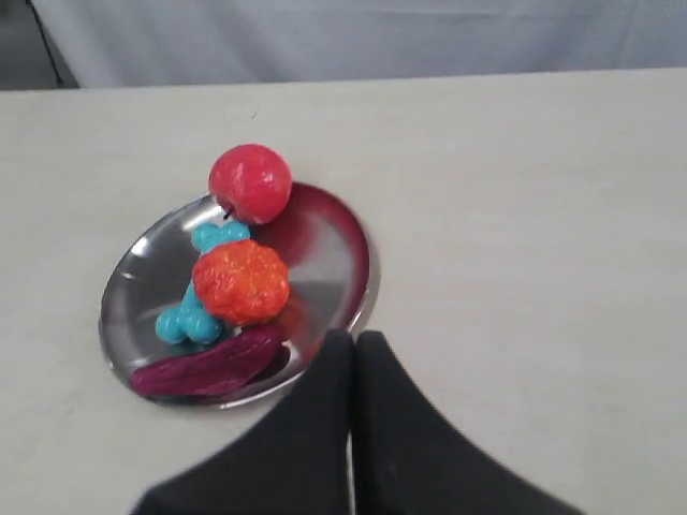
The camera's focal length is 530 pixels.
From the camera, how far is the bone @ (194, 306) in centimeters? Format: JSON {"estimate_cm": 45.8}
Compared with the spot at pixel (409, 172), is the spot at pixel (647, 494) closer to the camera? Format: JSON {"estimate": true}
Is the spot at pixel (296, 156) at less than 31 cm from the camera? Format: JSON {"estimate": false}
